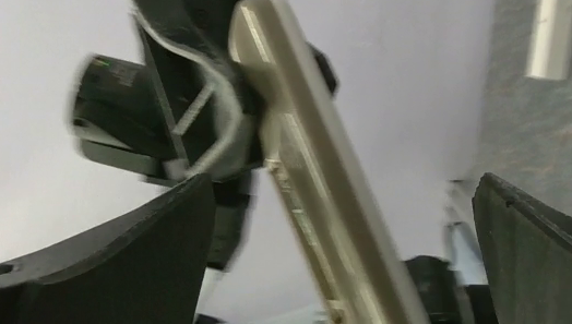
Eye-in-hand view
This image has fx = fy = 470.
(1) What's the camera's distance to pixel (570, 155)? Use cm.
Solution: The camera is 39.9cm from pixel (570, 155).
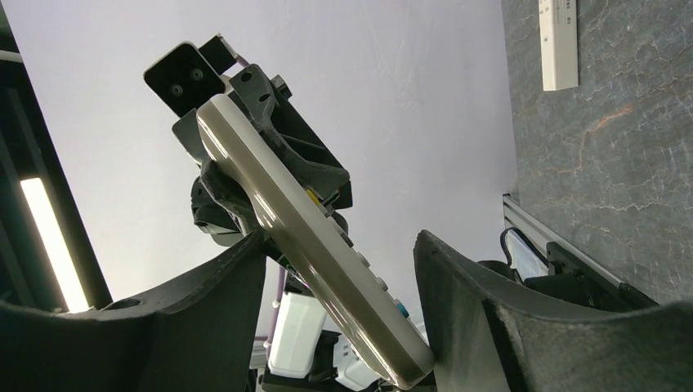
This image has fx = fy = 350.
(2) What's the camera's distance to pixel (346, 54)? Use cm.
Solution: The camera is 65.3cm from pixel (346, 54).
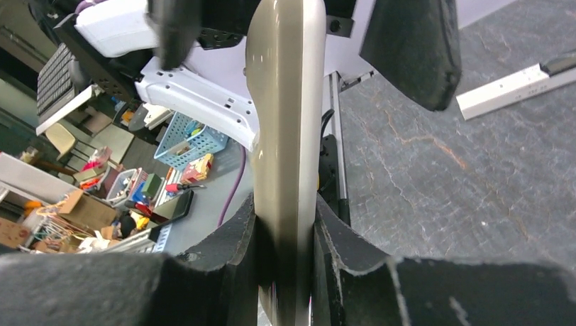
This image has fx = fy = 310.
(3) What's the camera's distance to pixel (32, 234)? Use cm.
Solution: The camera is 288.8cm from pixel (32, 234).
